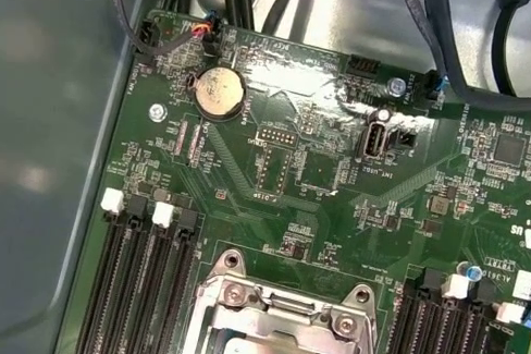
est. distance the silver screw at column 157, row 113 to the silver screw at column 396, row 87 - 4.0 inches
